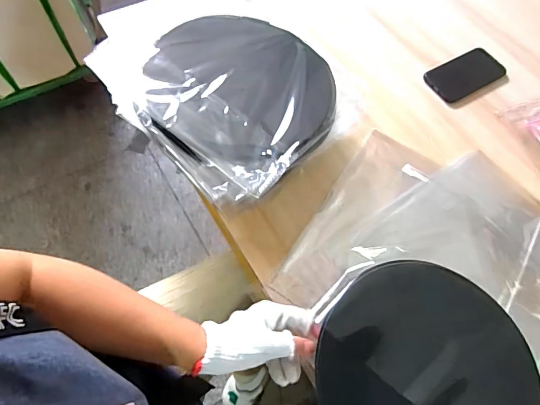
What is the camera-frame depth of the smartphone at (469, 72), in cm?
74.1
